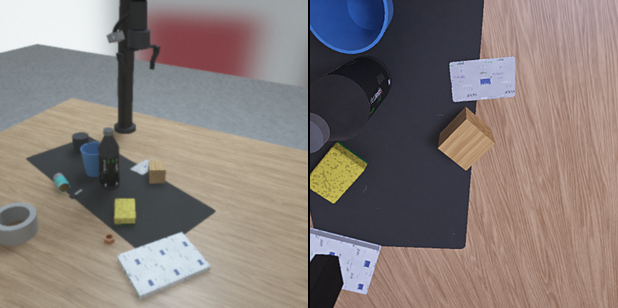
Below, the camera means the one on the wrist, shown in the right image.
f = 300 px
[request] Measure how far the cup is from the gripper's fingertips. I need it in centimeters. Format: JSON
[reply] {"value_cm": 35.4}
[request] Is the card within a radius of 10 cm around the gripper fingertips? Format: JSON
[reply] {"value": false}
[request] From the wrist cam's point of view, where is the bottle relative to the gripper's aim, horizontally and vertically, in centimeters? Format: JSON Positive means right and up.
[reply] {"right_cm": -11.5, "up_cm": 0.7}
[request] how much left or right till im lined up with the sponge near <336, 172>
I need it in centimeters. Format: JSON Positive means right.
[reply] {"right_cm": -19.2}
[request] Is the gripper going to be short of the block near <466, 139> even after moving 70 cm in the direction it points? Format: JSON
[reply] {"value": false}
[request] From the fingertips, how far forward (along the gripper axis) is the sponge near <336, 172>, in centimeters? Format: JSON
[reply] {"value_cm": 30.3}
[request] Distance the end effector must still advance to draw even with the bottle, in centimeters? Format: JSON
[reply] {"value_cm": 17.5}
